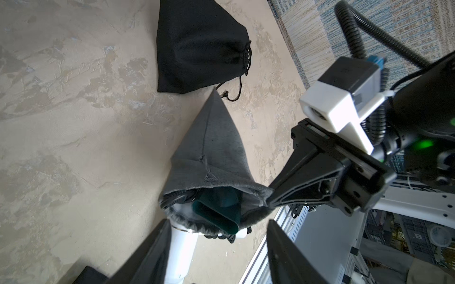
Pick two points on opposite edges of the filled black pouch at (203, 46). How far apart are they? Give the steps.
Physical size ≈ 19.7 cm
Endpoints: (156, 46), (250, 46)
Size in the image = 250 − 156 = 94 px
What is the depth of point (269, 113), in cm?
49.7
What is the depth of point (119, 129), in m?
0.286
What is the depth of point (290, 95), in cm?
56.0
